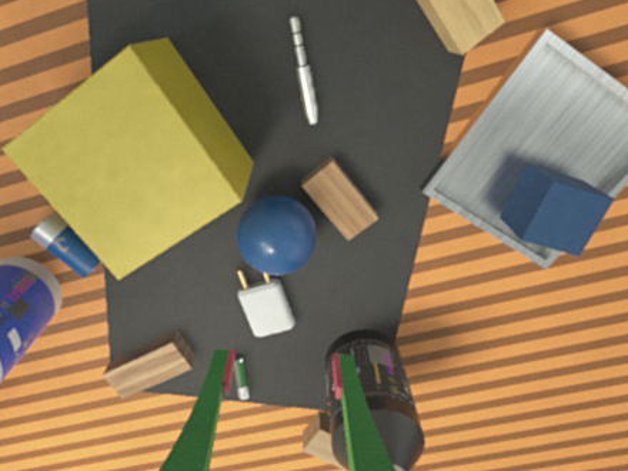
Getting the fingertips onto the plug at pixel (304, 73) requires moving 0.3in right, 3.0in up and 8.0in forward.
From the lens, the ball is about 13.2in away.
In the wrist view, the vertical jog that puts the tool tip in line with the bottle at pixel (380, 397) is 5.0in down.
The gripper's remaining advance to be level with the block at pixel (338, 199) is 7.8in.
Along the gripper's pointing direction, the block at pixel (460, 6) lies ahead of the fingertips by 7.0in.
